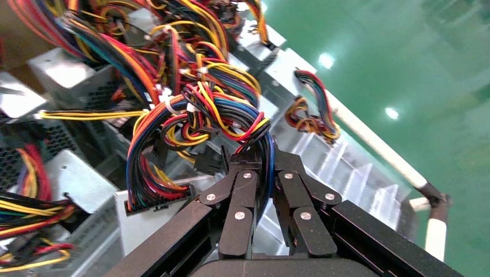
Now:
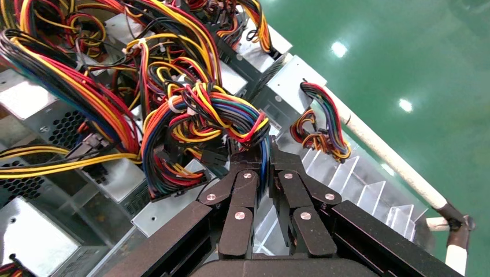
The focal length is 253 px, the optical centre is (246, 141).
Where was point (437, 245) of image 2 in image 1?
[420, 222]
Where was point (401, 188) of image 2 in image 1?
[385, 171]
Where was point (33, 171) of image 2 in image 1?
[91, 116]
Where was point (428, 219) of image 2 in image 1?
[412, 201]
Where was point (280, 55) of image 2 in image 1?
[276, 47]
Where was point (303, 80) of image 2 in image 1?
[296, 68]
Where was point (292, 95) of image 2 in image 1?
[287, 81]
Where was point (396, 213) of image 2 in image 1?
[382, 194]
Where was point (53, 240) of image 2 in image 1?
[96, 184]
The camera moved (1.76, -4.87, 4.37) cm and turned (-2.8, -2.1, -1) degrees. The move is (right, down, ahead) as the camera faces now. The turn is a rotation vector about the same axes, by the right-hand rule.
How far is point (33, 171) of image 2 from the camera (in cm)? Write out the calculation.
Same point in image 1: (91, 116)
Lens distortion: small
Corrected for the turn = (91, 116) rotated by (2.8, 2.1, 1) degrees = (103, 102)
Disparity in x = 103 − 33 = 70 px
Pixels from centre = 103 − 246 = -143 px
Depth = (focal length × move right − pixels from centre × move ahead) / disparity = (253 × 1.76 − (-143) × 4.37) / 70 = (445.28 − (-624.91)) / 70 = 1070.19 / 70 = 15.3 cm
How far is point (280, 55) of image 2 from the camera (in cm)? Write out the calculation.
Same point in image 1: (276, 47)
Lens distortion: small
Corrected for the turn = (276, 47) rotated by (2.8, 2.1, 1) degrees = (288, 33)
Disparity in y = 33 − 55 = -22 px
Pixels from centre = 33 − 141 = -108 px
Depth = (focal length × move down − pixels from centre × move ahead) / disparity = (253 × (-4.87) − (-108) × 4.37) / (-22) = (-1232.11 − (-471.96)) / (-22) = -760.15 / (-22) = 34.6 cm
